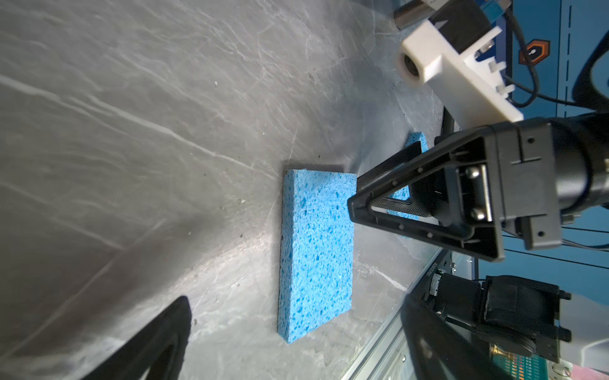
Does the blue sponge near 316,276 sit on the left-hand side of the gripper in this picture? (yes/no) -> no
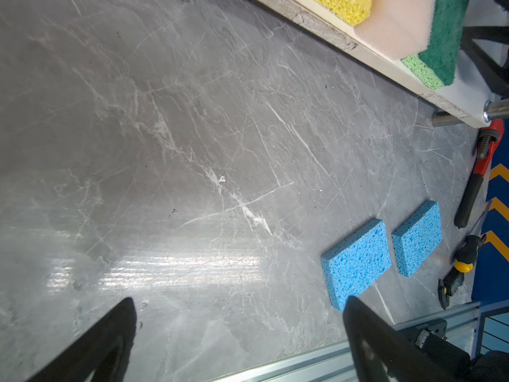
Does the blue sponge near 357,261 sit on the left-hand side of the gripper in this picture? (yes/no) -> no
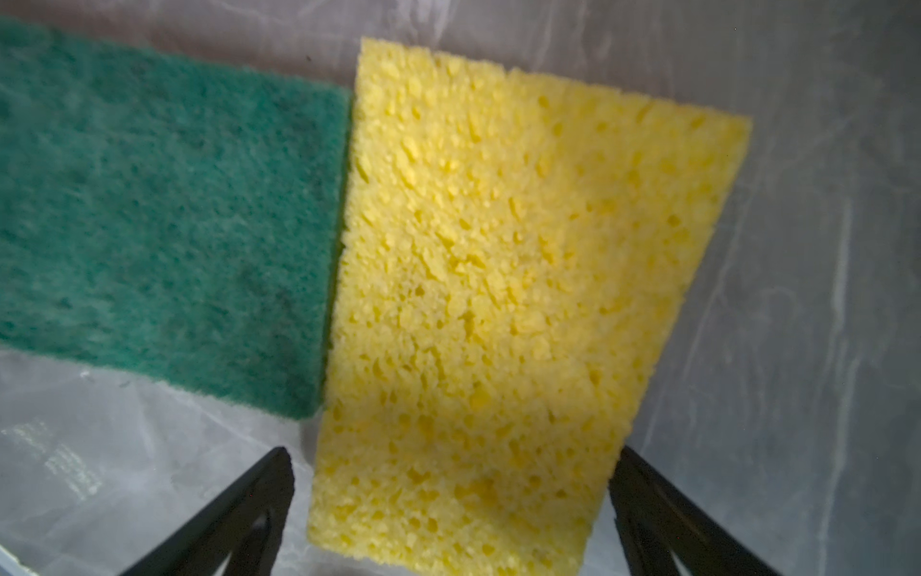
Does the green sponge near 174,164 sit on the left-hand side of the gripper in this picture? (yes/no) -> yes
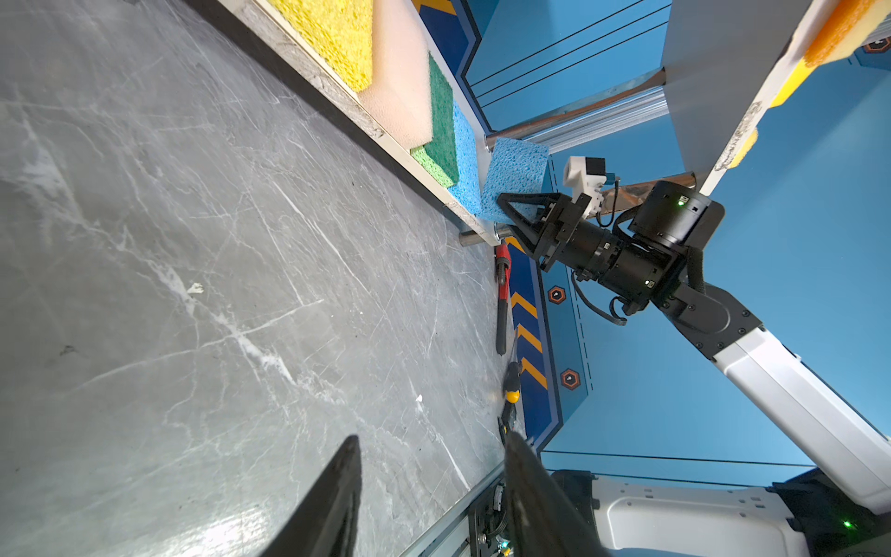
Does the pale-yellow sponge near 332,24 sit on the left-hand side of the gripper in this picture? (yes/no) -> yes
